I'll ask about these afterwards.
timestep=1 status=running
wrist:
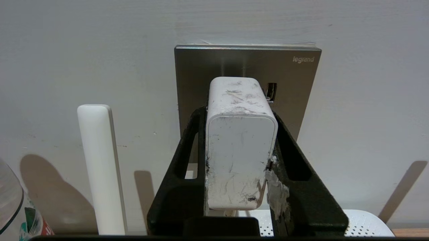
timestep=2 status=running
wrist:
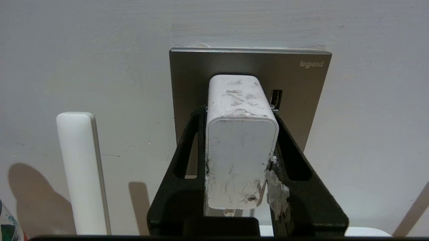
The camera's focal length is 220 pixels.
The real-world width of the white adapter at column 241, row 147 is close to 3.0 cm.
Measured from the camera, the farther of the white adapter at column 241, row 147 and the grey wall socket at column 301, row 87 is the grey wall socket.
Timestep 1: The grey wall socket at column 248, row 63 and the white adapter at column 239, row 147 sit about 6.2 cm from each other.
